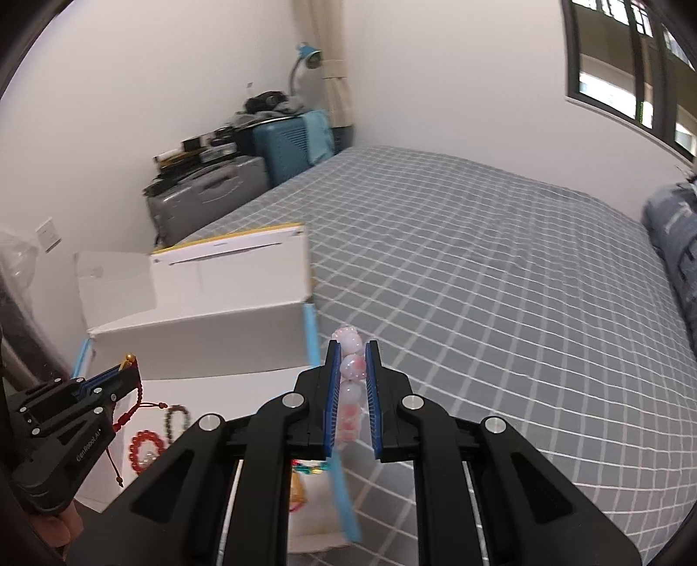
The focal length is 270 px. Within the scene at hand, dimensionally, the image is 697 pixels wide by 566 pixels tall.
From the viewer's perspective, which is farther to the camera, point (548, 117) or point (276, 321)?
point (548, 117)

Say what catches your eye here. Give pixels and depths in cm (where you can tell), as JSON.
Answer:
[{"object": "bed", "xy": [500, 278], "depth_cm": 50.3}, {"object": "blue suitcase", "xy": [292, 144], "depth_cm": 96.8}, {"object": "dark bead bracelet", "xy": [176, 418]}, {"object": "red bead bracelet", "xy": [145, 450]}, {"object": "blue lamp", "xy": [307, 59], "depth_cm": 89.0}, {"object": "grey suitcase", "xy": [204, 196], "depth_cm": 75.2}]

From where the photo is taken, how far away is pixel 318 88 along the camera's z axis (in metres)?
1.041

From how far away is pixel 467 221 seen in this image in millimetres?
697

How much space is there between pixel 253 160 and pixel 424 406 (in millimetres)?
1025

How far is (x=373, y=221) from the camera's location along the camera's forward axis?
0.700 meters

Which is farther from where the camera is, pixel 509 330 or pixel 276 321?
pixel 509 330

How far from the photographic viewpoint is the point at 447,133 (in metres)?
0.968

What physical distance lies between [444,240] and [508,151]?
636 mm

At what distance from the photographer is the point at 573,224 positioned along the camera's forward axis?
65.2cm

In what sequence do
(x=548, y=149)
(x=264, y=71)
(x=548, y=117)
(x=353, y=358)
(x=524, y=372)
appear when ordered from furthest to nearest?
(x=264, y=71), (x=548, y=149), (x=548, y=117), (x=524, y=372), (x=353, y=358)

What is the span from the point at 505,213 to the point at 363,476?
79.6 cm

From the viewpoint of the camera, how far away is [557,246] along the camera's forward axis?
1.943 ft

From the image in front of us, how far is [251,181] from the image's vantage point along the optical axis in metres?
0.894

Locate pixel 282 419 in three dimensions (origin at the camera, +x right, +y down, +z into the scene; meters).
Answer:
(-0.021, 0.038, 0.067)

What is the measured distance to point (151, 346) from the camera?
0.879 feet

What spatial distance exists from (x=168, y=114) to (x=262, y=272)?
0.848 meters

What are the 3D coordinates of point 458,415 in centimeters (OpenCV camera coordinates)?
(12.6, 16.3, 28.5)
